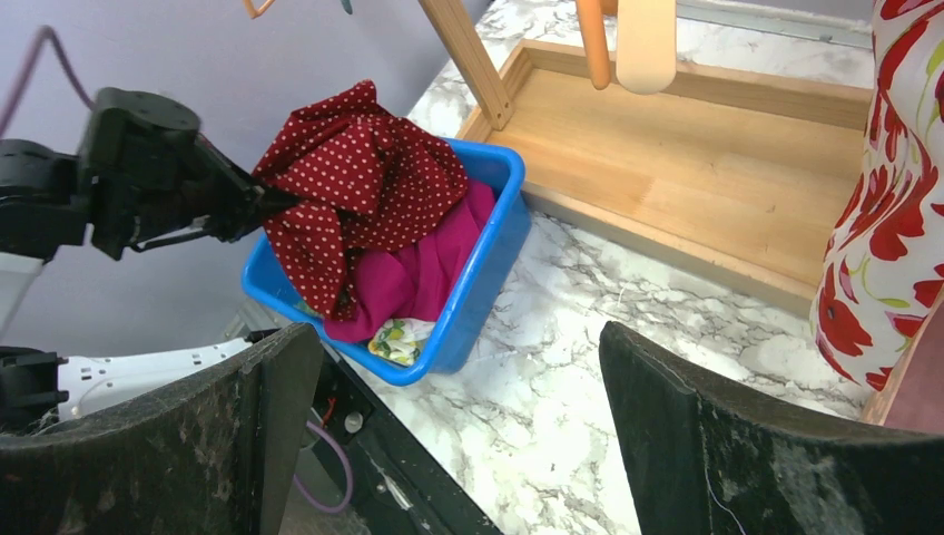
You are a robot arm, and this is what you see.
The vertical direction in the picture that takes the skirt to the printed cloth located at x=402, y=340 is down.
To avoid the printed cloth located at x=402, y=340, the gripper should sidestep right.
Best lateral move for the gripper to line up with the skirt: left.
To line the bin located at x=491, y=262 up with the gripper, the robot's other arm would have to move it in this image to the left.
